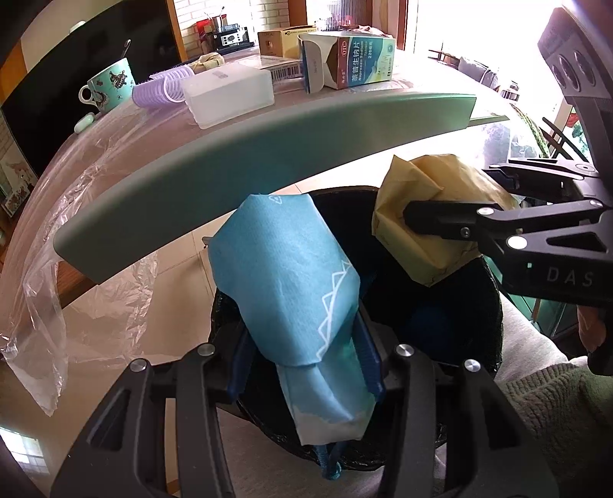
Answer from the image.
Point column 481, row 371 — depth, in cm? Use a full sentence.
Point column 481, row 371 lies at roughly 5.5cm from the camera.
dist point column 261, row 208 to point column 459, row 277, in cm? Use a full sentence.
The 3D distance between point column 261, row 208 and point column 459, row 277 comes to 20.7cm.
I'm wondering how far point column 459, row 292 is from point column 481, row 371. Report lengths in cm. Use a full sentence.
The real-world distance between point column 481, row 371 and point column 459, row 292 is approximately 16.9cm.
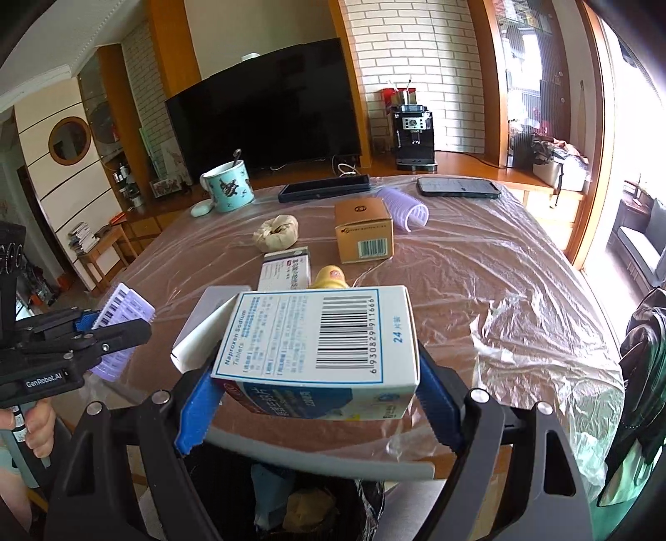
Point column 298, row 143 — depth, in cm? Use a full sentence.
Point column 298, row 143 lies at roughly 135.6cm from the camera.
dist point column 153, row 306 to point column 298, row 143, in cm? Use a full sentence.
The 3D distance between point column 153, row 306 and point column 298, row 143 comes to 136.3cm.
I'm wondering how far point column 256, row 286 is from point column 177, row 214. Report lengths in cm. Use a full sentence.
The real-world distance between point column 177, row 214 and point column 256, row 286 is approximately 176.8cm.
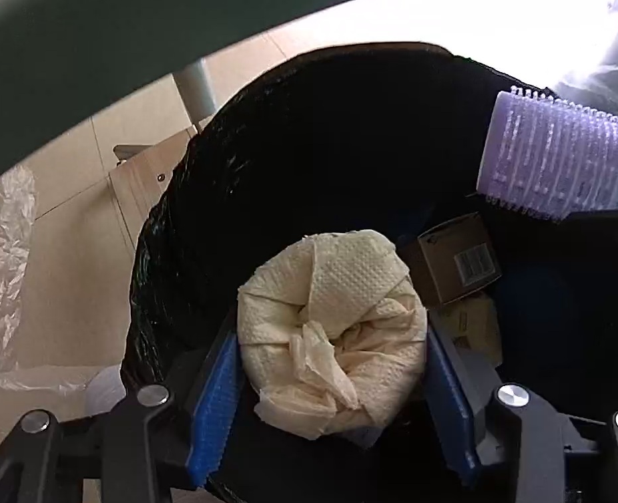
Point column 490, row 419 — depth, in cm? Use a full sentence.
Point column 490, row 419 lies at roughly 7.3cm from the camera.
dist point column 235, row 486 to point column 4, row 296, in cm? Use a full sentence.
The 3D distance between point column 235, row 486 and point column 4, row 296 comes to 42.8cm.
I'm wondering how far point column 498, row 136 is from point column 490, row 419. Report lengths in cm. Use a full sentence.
The real-world distance between point column 490, row 419 and point column 498, row 136 is approximately 8.5cm.
